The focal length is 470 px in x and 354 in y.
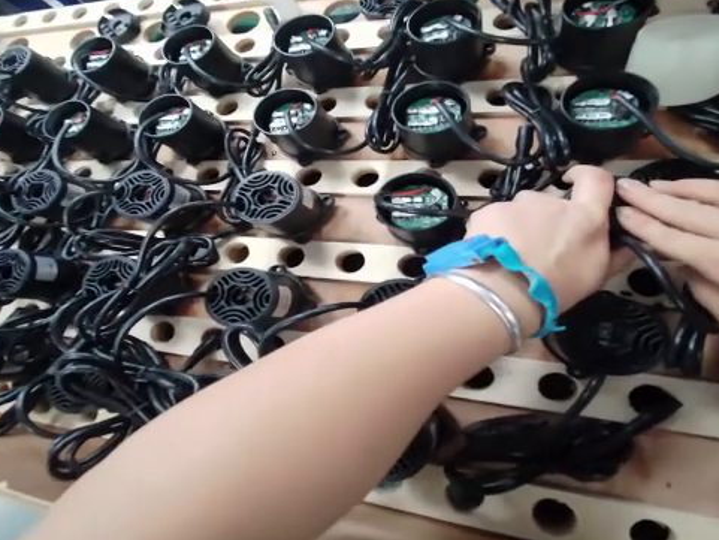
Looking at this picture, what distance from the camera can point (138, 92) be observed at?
482 millimetres

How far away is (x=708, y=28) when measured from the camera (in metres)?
0.291

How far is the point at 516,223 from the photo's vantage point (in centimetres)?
26.1

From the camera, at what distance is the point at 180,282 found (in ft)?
1.353

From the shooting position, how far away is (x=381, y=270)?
1.269 feet

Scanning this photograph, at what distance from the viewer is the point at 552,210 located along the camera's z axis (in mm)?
267

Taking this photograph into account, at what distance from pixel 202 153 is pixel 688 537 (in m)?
0.510

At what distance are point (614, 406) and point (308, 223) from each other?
270 mm

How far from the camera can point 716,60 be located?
0.987 feet

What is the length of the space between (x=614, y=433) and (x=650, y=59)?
1.067 feet

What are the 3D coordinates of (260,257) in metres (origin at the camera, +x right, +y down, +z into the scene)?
(-0.087, -0.016, 0.410)

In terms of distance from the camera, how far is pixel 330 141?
0.397 meters

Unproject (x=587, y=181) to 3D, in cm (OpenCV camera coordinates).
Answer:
(13.4, -7.1, 27.9)

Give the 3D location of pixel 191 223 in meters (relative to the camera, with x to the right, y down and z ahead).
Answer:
(-0.155, -0.059, 0.424)

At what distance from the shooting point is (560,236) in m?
0.255
